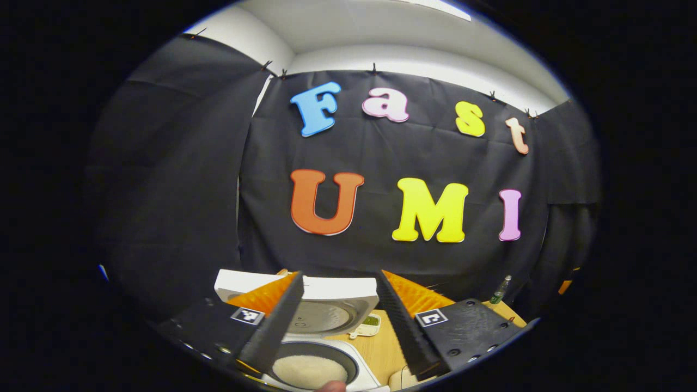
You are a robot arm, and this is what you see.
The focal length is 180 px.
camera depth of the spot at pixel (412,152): 0.671 m
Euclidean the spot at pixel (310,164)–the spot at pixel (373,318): 0.750 m
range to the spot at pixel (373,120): 0.697 m
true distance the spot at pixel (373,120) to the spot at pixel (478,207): 0.650 m
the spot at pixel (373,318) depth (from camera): 0.501 m
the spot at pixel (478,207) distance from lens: 0.606 m
